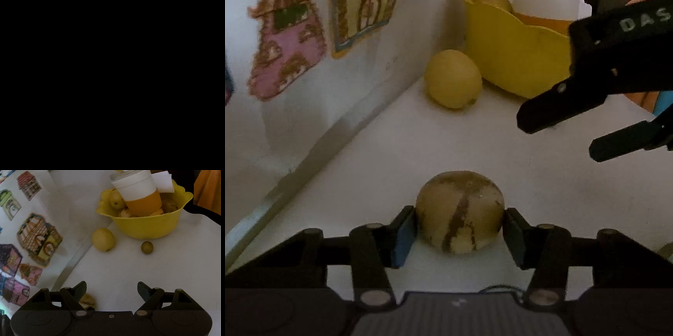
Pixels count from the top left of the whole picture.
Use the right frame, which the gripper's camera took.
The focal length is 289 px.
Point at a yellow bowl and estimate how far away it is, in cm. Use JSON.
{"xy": [516, 59], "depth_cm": 28.0}
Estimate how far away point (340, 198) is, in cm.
16.6
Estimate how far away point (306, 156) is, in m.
0.151
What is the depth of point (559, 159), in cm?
25.2
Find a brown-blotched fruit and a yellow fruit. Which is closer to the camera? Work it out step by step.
Brown-blotched fruit: pixel (460, 212), depth ≈ 14.0 cm
Yellow fruit: pixel (453, 78), depth ≈ 25.8 cm
Depths: 14.0 < 25.8
Closer: brown-blotched fruit
